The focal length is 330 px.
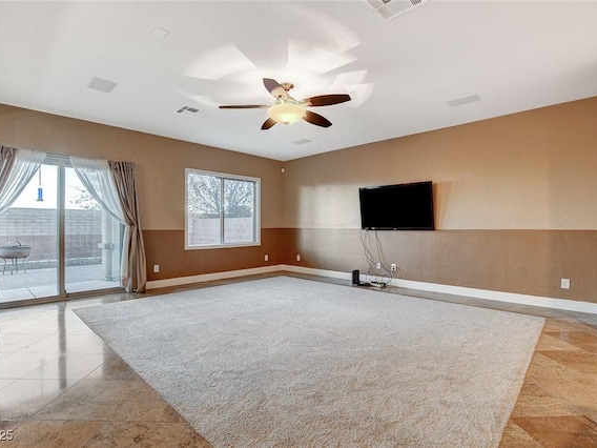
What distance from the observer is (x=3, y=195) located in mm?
4310

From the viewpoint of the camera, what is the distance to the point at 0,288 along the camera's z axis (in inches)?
174

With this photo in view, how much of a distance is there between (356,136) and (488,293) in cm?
344

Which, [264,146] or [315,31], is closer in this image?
[315,31]

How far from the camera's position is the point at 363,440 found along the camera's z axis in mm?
1751

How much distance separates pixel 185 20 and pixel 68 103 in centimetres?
280

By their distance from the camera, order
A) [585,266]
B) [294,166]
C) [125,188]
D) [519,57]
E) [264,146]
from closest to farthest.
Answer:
[519,57]
[585,266]
[125,188]
[264,146]
[294,166]

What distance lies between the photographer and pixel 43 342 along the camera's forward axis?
3.15 m

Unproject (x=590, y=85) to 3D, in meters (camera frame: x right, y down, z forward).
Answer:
(3.46, -1.64, 4.01)

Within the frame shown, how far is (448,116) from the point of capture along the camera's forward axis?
5.07m

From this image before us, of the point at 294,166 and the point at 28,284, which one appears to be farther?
the point at 294,166

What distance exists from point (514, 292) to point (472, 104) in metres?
2.82

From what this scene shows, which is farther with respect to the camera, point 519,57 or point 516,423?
point 519,57

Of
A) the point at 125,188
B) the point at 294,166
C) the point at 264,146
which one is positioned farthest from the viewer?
the point at 294,166

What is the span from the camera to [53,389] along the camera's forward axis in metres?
2.26

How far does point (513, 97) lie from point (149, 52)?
439cm

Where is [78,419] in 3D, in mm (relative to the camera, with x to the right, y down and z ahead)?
(-1307, 1156, 1922)

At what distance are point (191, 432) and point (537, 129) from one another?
5.58 m

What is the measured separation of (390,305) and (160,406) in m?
3.41

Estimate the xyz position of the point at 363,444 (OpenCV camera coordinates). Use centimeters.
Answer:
(33, 114, 172)

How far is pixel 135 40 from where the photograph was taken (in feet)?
9.55

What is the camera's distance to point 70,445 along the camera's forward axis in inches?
66.4

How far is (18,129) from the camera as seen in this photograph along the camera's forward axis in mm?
4518
